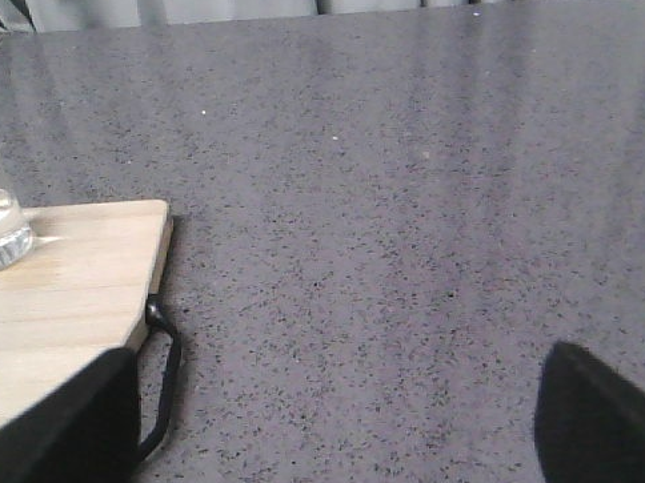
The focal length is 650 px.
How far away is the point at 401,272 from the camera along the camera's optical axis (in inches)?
14.84

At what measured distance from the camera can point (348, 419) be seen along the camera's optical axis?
30.5 centimetres

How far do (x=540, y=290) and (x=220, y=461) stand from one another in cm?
19.0

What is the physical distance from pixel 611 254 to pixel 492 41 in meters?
0.30

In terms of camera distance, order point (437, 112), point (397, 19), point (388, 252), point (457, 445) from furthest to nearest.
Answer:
point (397, 19) → point (437, 112) → point (388, 252) → point (457, 445)

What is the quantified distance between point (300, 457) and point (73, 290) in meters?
0.15

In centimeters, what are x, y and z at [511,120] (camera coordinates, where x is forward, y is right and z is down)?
(49.8, 14.6, -9.4)

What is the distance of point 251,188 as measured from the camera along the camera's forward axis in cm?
45.1

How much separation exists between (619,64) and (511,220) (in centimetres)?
24.9

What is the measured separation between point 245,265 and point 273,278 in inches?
0.85

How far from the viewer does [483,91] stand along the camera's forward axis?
53.6 cm

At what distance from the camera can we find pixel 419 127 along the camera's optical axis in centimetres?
49.8

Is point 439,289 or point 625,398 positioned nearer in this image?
point 625,398

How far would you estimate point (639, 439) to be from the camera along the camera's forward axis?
0.267 ft

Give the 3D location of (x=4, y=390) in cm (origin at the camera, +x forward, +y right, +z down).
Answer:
(31.1, -14.5, 6.8)

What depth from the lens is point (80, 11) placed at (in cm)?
68.4

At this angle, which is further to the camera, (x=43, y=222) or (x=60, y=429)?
(x=43, y=222)

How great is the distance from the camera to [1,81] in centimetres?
60.1

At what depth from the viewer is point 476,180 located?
442 mm

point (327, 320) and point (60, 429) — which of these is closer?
point (60, 429)

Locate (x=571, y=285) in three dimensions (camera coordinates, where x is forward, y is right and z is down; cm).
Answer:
(36.1, 13.9, 2.4)

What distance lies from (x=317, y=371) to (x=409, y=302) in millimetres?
67

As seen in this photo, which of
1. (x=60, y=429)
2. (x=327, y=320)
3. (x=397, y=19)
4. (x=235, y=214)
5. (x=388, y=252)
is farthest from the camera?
(x=397, y=19)
